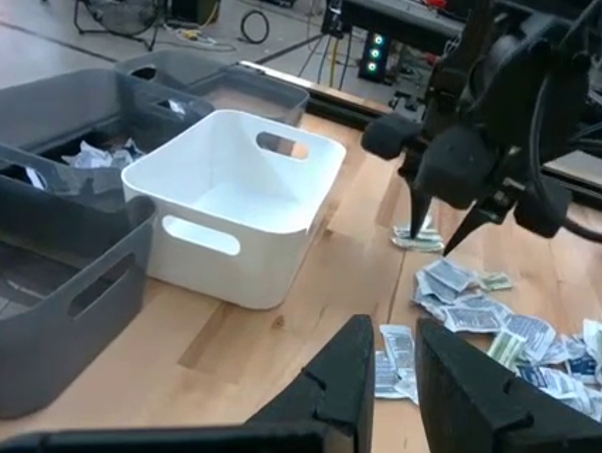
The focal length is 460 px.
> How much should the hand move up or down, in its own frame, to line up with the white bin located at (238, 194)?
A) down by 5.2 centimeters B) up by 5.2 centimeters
A
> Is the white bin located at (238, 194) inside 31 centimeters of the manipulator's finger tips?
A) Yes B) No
B
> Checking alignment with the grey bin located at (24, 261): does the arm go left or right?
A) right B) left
B
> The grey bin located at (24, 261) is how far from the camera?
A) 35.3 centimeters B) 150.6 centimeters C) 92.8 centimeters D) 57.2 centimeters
A
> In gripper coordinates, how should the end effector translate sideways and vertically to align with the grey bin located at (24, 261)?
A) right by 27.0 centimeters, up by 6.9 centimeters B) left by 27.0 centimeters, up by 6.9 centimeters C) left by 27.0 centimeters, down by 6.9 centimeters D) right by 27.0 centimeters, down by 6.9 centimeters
C
